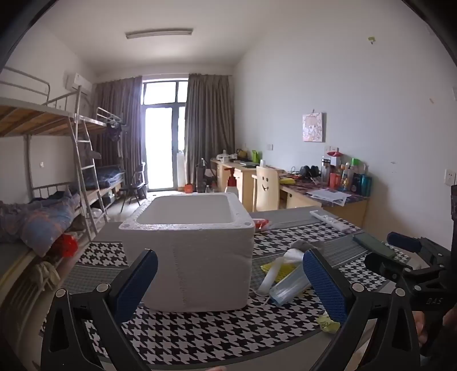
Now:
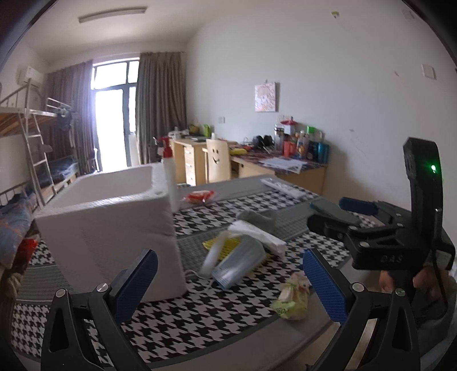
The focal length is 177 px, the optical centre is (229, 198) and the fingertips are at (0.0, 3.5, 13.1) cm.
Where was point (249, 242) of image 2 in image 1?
[302, 268]
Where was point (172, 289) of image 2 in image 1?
[235, 302]
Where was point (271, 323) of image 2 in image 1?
[314, 335]
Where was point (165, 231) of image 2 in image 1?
[247, 254]
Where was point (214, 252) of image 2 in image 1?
[271, 274]
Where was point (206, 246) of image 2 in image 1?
[264, 268]
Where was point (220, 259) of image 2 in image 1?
[276, 281]
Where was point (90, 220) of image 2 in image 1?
[183, 240]
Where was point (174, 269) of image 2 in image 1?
[244, 285]
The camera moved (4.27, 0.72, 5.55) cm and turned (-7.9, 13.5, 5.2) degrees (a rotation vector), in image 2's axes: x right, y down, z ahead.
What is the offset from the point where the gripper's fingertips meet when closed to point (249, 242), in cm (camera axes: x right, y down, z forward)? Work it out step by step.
Match in image 1: (302, 268)
Lens distortion: too large to triangulate
Estimated depth ≈ 27.8 cm
Right of the camera = (x − centre x) × depth ÷ focal length = (249 − 229) × 27.8 ÷ 177 = 3.1 cm
Down from the camera = (y − centre y) × depth ÷ focal length = (242 − 198) × 27.8 ÷ 177 = 6.9 cm
From the fingertips = (right, down, depth) − fingertips = (3.1, 6.9, 27.8) − (0.0, 3.5, 13.1) = (3.1, 3.4, 14.7) cm
Would the fingertips close on that exact spot? no
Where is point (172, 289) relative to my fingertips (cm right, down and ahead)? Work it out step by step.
Match in image 1: (235, 302)
Lens distortion: too large to triangulate
Estimated depth ≈ 21.2 cm
Right of the camera ≈ -7.9 cm
Down from the camera ≈ 12.5 cm
From the fingertips = (right, down, depth) − fingertips = (-7.9, 12.5, 21.2) − (0.0, 3.5, 13.1) = (-7.9, 9.0, 8.1) cm
Would the fingertips close on that exact spot? no
